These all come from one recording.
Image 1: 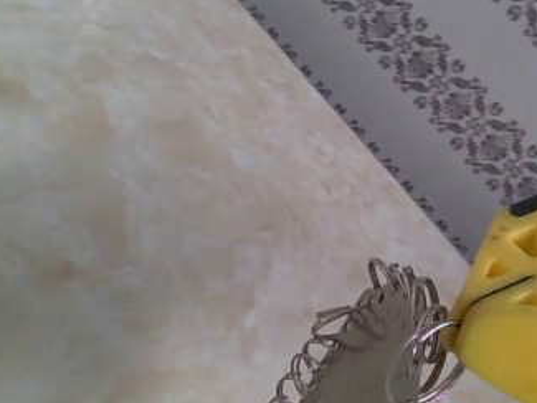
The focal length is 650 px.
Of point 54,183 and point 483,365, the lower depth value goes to point 483,365.
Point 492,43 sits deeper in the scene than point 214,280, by twenty-four centimetres.
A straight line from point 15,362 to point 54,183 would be twelve centimetres long.
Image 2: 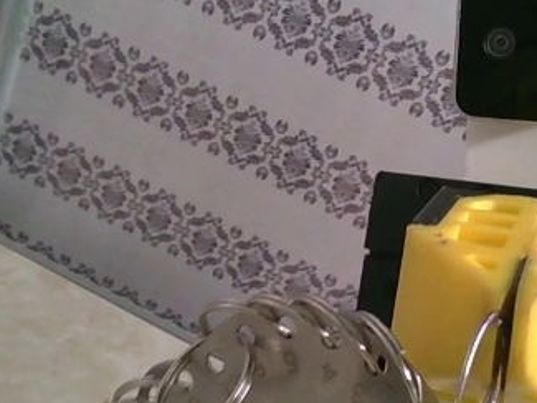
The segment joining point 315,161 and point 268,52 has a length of twelve centimetres.
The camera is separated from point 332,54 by sixty-six centimetres.
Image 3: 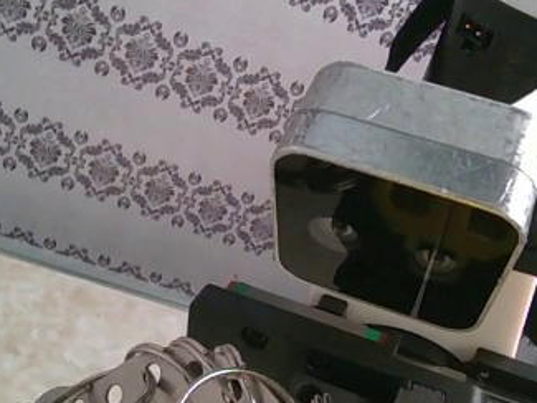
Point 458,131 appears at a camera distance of eleven centimetres.
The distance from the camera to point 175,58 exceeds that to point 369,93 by fifty-two centimetres.
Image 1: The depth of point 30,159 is thirty-eight centimetres.
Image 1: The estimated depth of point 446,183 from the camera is seventy-two centimetres.
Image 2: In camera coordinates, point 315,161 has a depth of seventy centimetres.
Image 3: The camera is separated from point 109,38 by sixty-three centimetres.
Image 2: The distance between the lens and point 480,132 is eighteen centimetres.
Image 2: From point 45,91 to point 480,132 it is sixty-seven centimetres.
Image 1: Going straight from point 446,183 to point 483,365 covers sixty-one centimetres.
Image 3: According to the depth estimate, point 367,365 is fourteen centimetres from the camera.
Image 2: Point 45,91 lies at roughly seventy-six centimetres from the camera.
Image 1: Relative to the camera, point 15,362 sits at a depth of thirty centimetres.
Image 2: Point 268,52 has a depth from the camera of sixty-eight centimetres.
